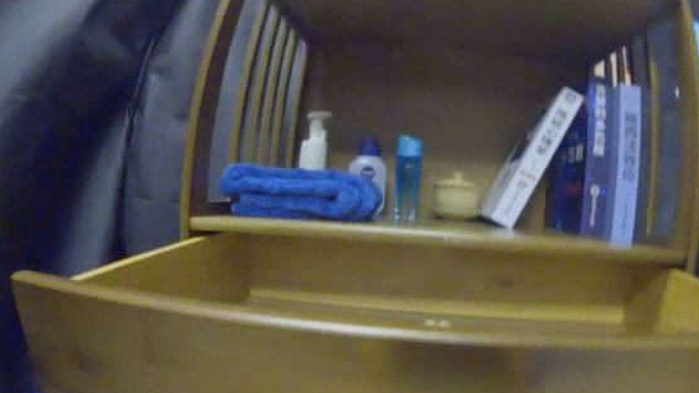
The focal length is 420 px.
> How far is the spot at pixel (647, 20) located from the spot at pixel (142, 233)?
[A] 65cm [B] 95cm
[B]
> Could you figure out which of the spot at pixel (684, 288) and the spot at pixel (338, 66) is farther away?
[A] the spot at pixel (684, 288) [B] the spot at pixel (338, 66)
[B]
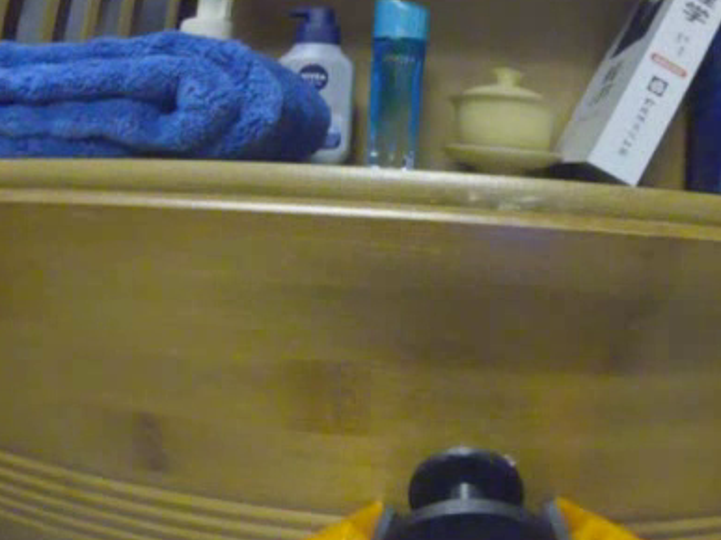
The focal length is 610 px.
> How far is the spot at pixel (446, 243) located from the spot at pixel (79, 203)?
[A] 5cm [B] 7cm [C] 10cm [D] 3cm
[C]
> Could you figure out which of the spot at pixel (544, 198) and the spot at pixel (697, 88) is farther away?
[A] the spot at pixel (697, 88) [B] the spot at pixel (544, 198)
[A]
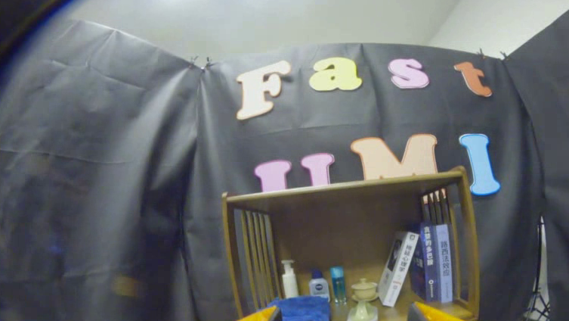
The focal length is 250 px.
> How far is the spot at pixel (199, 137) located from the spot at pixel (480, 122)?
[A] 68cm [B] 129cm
[B]
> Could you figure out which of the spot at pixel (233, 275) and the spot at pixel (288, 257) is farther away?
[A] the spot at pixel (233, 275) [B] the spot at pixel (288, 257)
[B]
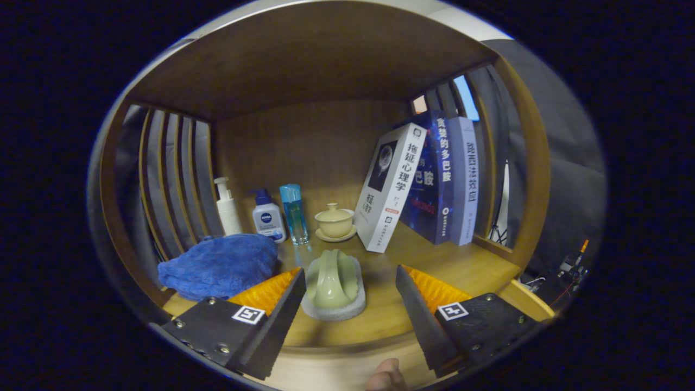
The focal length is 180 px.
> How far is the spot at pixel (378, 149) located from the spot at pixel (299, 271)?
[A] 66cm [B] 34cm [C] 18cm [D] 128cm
[B]
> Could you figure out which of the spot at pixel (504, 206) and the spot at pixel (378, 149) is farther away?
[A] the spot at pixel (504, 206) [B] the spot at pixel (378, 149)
[B]
